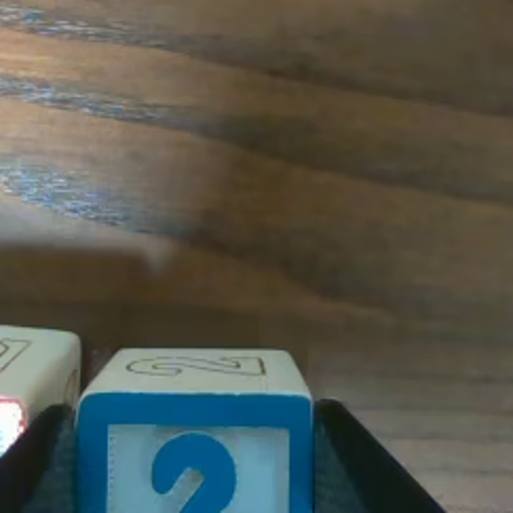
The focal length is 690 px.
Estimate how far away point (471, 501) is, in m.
0.114
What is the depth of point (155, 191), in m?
0.113
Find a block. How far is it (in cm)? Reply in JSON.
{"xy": [193, 412], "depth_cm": 8.3}
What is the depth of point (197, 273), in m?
0.114
